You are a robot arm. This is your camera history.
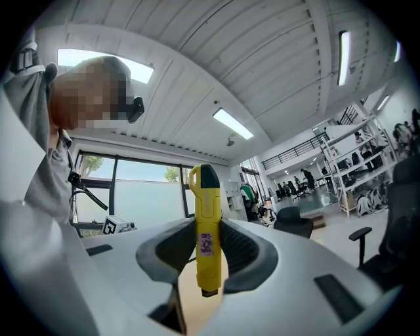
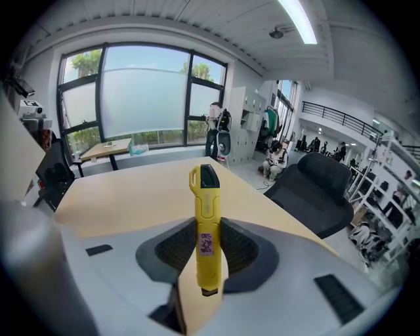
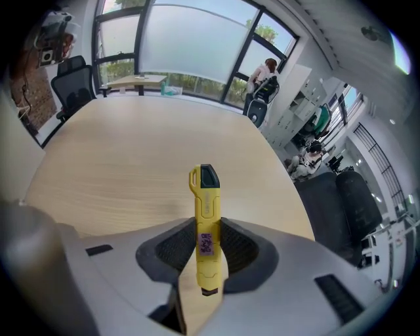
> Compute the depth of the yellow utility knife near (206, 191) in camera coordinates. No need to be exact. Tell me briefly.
It's 0.1m away.
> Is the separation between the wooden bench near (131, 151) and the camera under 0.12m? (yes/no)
no
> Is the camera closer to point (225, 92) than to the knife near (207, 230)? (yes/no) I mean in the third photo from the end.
no
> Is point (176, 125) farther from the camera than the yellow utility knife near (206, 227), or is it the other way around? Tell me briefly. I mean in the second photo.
Point (176, 125) is farther.
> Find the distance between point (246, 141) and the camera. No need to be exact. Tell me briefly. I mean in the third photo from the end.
It's 3.0m away.
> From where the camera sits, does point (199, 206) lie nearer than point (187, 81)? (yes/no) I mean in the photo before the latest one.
yes
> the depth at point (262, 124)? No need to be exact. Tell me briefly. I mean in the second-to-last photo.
Approximately 2.7m.
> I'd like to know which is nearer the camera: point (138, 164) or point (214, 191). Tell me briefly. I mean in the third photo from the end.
The closer one is point (214, 191).
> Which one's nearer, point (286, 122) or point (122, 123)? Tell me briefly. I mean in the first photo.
It's point (122, 123).
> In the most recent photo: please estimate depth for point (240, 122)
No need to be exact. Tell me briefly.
Maybe 0.5m.
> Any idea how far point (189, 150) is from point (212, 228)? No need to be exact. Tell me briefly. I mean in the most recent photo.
Estimated: 0.2m.
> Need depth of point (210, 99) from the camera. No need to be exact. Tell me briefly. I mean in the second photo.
Somewhere near 2.1m.
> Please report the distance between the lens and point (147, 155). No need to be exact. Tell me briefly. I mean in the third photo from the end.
Roughly 2.2m from the viewpoint.
